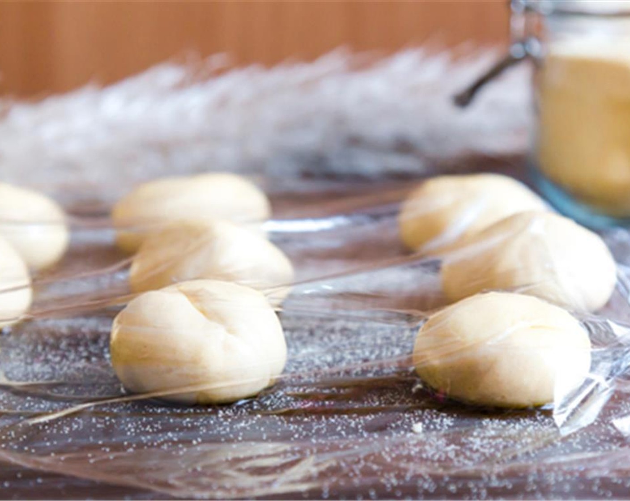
What is the true length of the pale yellow dough ball at pixel (198, 342), not its size in pixels? A rough figure will do.
Maybe 0.06 meters.

what is distance of the pale yellow dough ball at pixel (198, 342) to the camera
A rough figure will do.
It's about 0.52 meters away.

